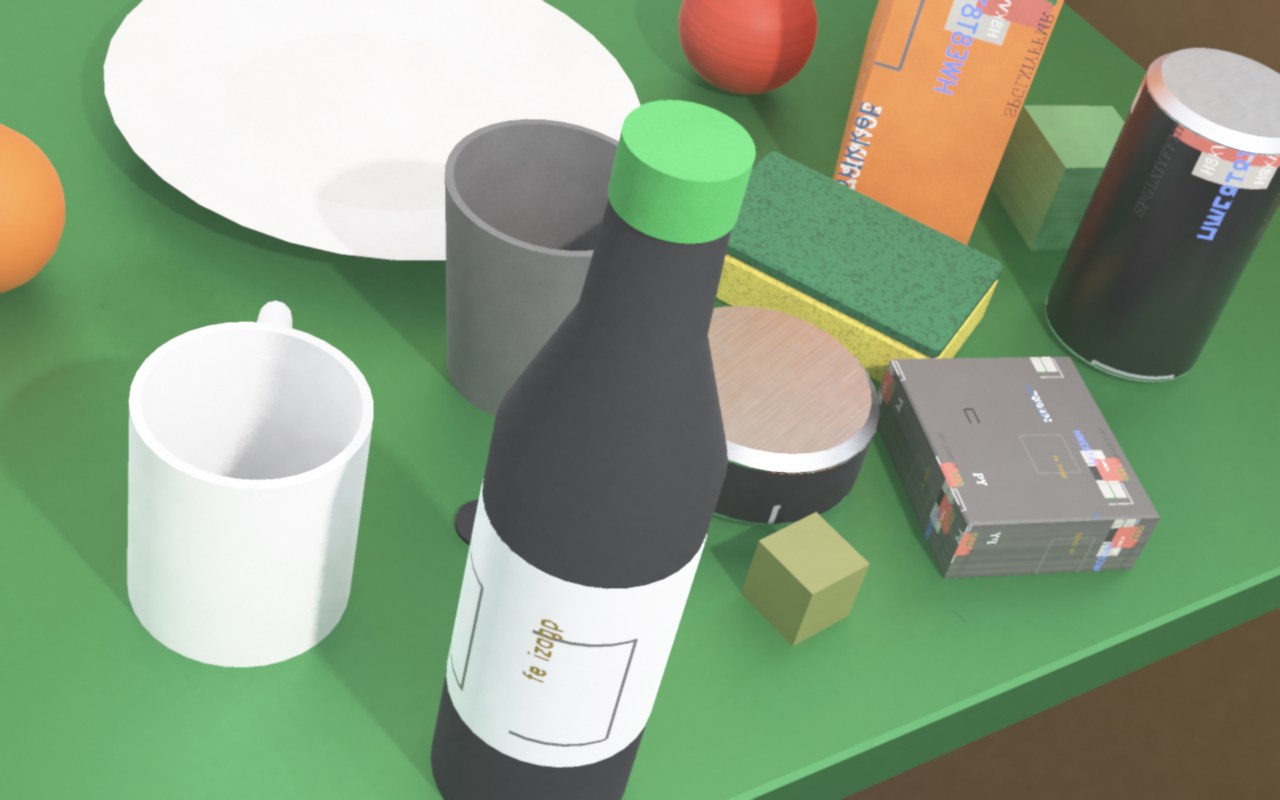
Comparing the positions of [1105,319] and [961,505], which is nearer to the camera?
[961,505]

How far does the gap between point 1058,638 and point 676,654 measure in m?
0.138

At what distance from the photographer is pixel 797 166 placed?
771 millimetres

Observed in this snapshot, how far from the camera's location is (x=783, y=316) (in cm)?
68.7

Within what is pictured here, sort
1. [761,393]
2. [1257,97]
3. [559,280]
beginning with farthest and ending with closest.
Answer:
[1257,97]
[761,393]
[559,280]

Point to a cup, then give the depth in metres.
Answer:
(504, 273), 0.616 metres

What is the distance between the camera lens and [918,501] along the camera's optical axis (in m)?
0.672

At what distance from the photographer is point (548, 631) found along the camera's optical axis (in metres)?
0.478

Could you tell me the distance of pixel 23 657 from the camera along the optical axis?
1.824ft

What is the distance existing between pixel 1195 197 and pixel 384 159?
1.046ft

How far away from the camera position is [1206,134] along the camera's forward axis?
676mm

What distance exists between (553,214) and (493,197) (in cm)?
2.4

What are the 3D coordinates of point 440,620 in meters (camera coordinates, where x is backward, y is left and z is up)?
(-0.597, 0.064, -0.071)

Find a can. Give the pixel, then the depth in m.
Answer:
[787, 415], 0.648 m

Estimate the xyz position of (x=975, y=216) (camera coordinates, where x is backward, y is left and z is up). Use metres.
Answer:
(-0.780, -0.140, 0.077)

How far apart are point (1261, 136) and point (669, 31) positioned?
307mm

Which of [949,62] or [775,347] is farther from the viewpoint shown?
[949,62]

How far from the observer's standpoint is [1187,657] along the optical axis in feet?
4.069

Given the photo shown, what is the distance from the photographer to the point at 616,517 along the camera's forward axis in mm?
449
